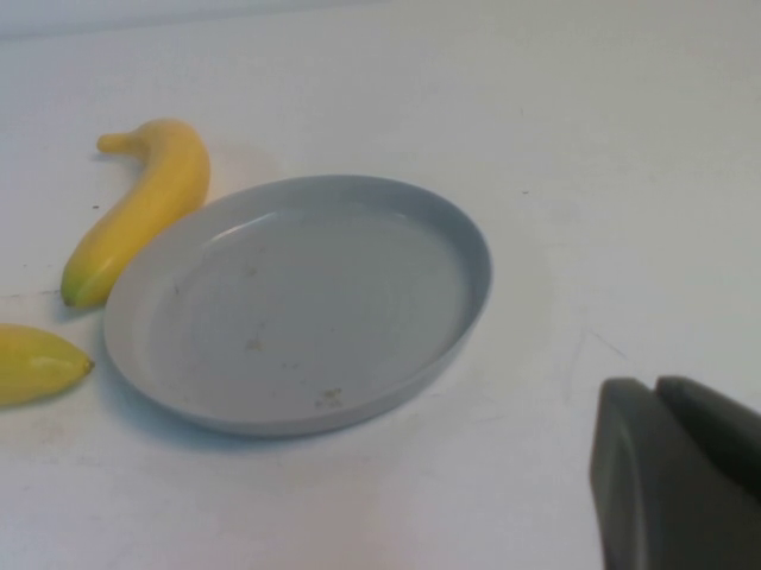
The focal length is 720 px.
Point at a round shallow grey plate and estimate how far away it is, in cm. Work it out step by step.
Position in the image: (297, 308)
Opposite edges: (106, 342), (490, 270)
Size in the image = √((490 − 106)² + (342 − 270)²) = 391 px
Physical size ≈ 18.8 cm
Distance = focal length × physical size / size in the image = 720 × 18.8 / 391 = 34.6 cm
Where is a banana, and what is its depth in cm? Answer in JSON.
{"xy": [170, 189], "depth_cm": 42.3}
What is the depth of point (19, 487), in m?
0.297
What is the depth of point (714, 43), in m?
0.555
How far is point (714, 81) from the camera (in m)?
0.506
